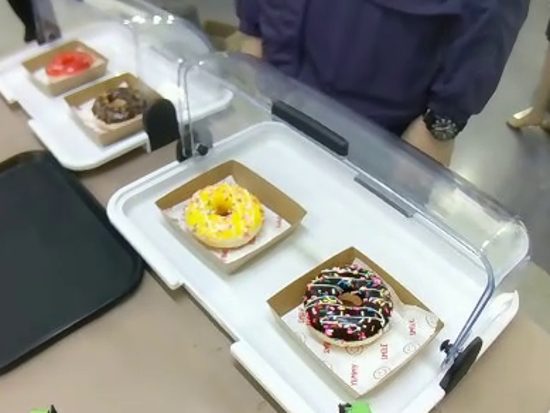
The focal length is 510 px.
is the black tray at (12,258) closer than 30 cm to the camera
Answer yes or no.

No.

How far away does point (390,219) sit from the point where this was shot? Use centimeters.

Approx. 65.3 cm.

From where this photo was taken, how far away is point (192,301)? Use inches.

Approx. 21.8 in.

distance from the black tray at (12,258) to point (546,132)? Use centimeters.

Approx. 264.1 cm.

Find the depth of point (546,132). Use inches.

Approx. 97.1 in.

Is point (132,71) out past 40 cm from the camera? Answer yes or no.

Yes.

